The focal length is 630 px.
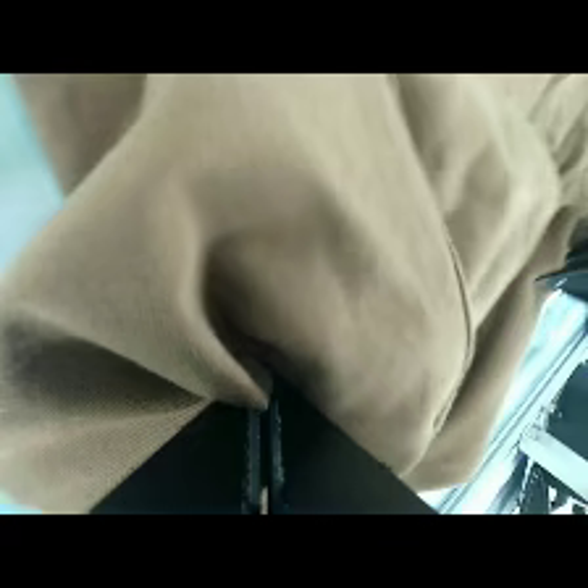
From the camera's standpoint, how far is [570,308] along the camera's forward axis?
0.59m

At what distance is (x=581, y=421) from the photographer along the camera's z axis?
62.8cm

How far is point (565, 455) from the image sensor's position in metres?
0.58

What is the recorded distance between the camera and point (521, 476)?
24.49 inches

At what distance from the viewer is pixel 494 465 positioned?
0.56 m

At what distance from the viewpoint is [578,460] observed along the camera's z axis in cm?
57.0

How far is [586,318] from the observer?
0.65m

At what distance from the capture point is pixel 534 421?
0.60 metres

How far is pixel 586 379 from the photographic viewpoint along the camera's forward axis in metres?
0.65
